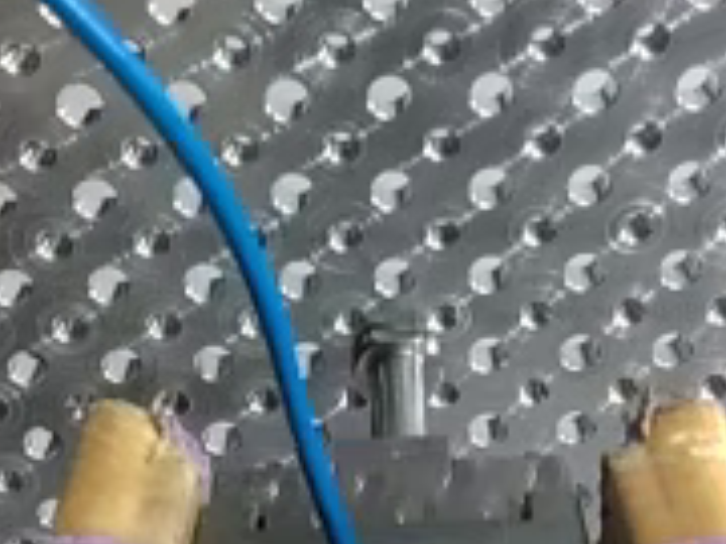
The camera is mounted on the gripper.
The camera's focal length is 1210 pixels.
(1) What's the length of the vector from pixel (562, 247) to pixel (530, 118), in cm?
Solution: The distance separating pixel (562, 247) and pixel (530, 118) is roughly 3.0 cm.
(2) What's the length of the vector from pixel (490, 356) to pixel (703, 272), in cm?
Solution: The distance separating pixel (490, 356) and pixel (703, 272) is roughly 4.9 cm.
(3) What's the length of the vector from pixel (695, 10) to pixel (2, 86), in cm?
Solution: The distance separating pixel (695, 10) and pixel (2, 86) is roughly 13.2 cm.
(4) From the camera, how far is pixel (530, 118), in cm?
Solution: The depth of pixel (530, 118) is 23.7 cm.
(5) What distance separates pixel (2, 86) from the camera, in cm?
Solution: In camera coordinates, pixel (2, 86) has a depth of 23.4 cm.
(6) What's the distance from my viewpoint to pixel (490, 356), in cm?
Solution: Pixel (490, 356) has a depth from the camera of 26.5 cm.
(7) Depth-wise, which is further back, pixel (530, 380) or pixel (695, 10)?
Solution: Of pixel (530, 380) and pixel (695, 10), the one with the larger depth is pixel (530, 380).
